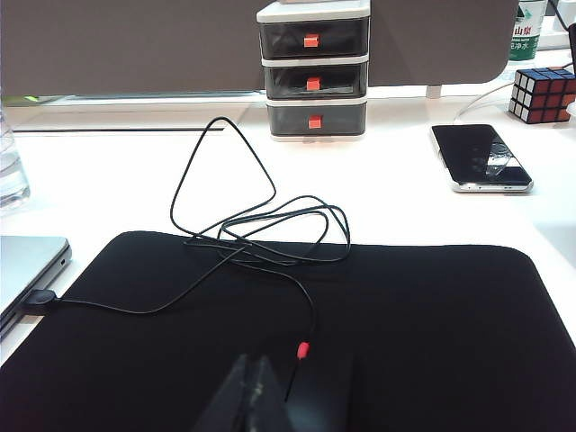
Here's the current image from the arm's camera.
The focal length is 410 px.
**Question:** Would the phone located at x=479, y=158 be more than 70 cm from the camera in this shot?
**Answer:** Nope

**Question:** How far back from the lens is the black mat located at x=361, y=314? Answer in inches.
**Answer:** 11.0 in

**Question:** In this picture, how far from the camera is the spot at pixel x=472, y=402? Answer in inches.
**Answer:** 8.7 in

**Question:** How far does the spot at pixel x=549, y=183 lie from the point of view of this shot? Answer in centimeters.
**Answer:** 41.2 cm

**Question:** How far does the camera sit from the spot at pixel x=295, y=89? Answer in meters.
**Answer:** 0.515 m

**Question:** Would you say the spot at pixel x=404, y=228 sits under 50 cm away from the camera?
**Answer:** Yep

